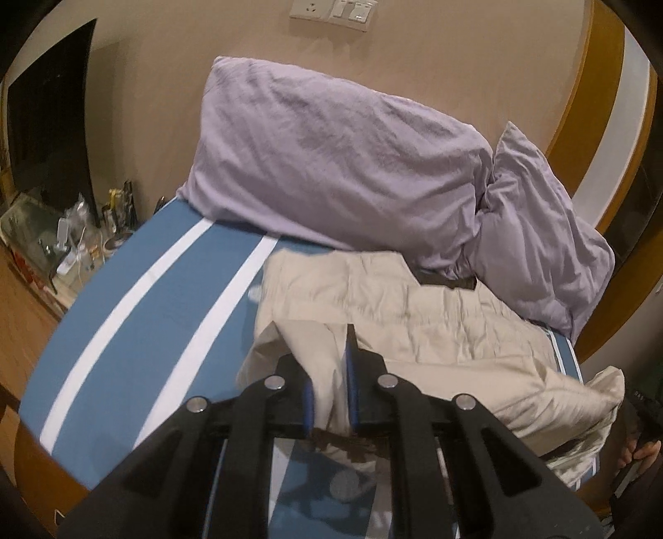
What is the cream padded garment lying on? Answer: It is lying on the blue and white striped bed cover.
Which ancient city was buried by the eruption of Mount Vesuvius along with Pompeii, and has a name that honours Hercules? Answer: The city was Herculaneum.
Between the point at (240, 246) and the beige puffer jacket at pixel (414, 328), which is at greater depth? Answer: The point at (240, 246) is the farther one.
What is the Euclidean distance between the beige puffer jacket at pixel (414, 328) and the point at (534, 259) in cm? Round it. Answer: I get 37 centimeters.
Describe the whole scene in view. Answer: A black two-jawed gripper reaches over a bed with a blue and white striped cover, where a cream padded garment is laid out. Two lavender pillows rest against a beige wall with a socket and switches on it. A dark screen and a cluttered small table stand to the left, and a hand holding a dark device shows at the right edge.
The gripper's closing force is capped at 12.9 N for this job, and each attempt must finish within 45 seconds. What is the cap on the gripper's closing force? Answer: The closing force is capped at 12.9 N.
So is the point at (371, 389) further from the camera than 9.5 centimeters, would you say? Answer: nope
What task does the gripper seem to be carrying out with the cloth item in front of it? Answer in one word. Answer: Folding
